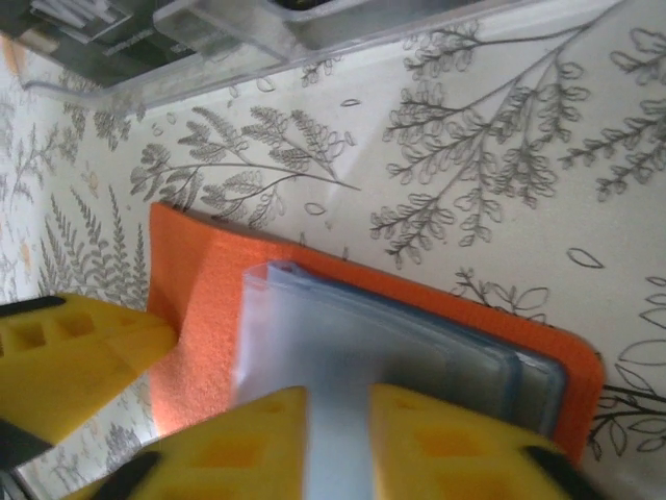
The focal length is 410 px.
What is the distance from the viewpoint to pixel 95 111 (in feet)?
0.572

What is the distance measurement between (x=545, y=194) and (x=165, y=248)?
122 millimetres

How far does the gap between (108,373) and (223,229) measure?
0.067 m

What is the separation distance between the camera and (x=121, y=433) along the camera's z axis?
0.680 feet

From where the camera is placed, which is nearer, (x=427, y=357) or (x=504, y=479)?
(x=504, y=479)

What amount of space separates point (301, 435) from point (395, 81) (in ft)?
0.240

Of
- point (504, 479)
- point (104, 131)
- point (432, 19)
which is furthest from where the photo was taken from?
point (104, 131)

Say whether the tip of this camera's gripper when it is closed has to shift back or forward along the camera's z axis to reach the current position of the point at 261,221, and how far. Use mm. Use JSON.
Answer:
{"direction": "forward", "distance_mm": 25}

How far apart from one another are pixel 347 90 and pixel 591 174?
0.177ft

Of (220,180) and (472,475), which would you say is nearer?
(472,475)

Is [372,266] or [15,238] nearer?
[372,266]

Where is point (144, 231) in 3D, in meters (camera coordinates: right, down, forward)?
(-0.077, -0.007, 0.162)

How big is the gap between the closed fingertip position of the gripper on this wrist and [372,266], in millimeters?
33

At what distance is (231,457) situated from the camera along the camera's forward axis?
0.235ft

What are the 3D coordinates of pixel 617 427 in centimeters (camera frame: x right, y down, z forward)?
(4.9, 3.1, 7.0)

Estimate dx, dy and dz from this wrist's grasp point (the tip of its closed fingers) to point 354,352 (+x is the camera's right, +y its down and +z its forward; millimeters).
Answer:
(3, -12, 0)

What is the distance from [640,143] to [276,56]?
0.081 meters

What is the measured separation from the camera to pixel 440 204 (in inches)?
3.31

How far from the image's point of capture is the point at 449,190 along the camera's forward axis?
82mm

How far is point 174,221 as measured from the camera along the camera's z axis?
5.47 inches

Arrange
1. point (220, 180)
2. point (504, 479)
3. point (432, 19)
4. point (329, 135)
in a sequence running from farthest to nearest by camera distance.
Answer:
1. point (220, 180)
2. point (329, 135)
3. point (432, 19)
4. point (504, 479)

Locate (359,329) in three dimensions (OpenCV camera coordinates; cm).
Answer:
(0.5, 1.8, 9.2)

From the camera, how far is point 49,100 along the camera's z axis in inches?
8.03

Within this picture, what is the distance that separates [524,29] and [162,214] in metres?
0.123

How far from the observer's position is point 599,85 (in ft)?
0.212

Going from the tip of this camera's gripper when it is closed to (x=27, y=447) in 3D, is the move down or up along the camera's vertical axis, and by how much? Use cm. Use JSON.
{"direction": "down", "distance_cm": 3.2}

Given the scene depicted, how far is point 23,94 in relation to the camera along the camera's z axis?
22.5cm
